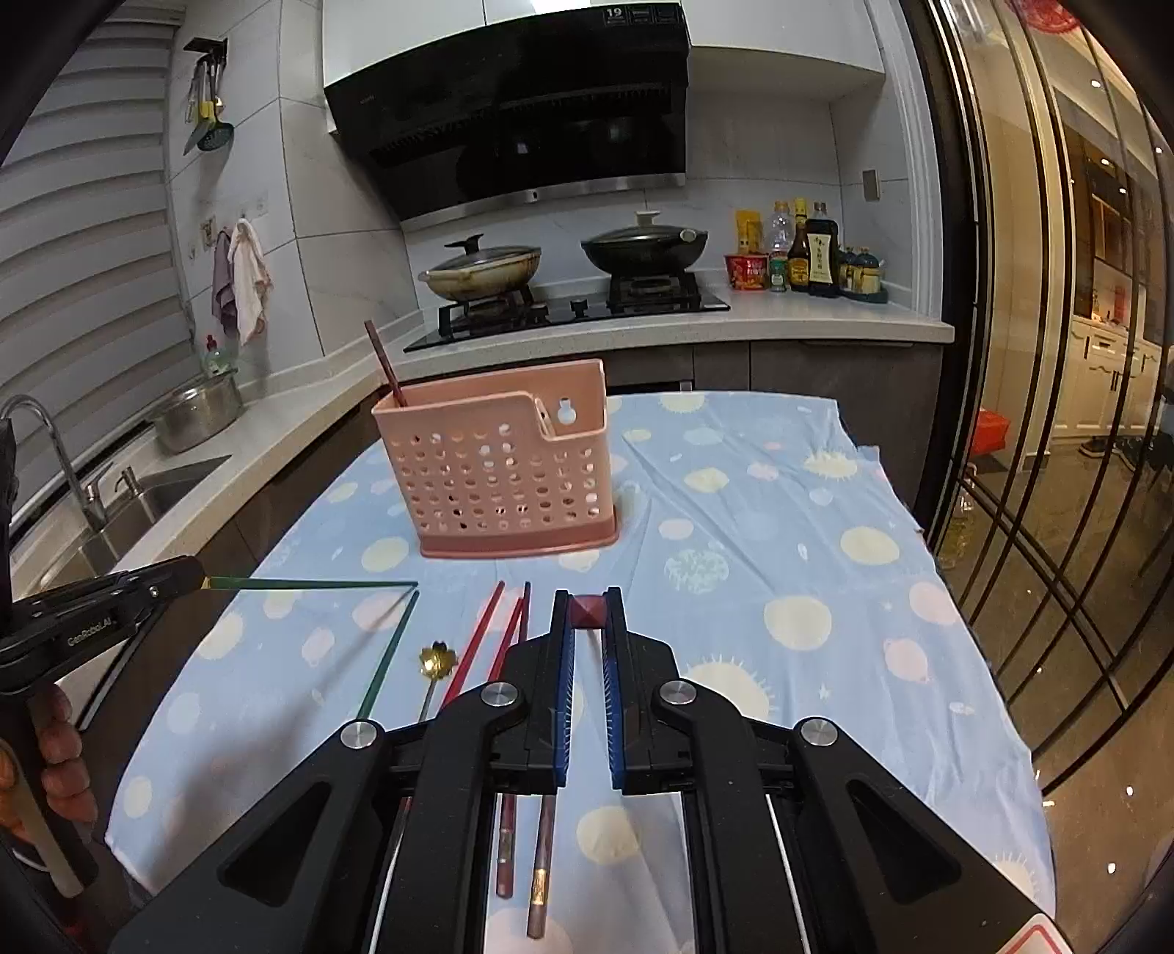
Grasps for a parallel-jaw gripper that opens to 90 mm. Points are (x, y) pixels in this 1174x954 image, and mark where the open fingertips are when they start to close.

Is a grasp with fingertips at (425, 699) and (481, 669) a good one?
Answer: No

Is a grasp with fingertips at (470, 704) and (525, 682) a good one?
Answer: No

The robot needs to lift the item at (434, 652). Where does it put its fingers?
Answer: [[395, 677], [482, 643]]

